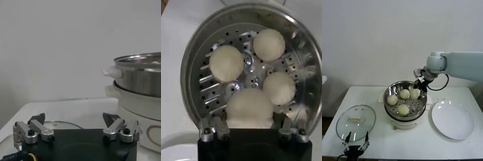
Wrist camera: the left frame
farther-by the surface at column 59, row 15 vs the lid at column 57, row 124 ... 16cm
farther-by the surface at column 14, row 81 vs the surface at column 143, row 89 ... 40cm
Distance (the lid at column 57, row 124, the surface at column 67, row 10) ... 50cm
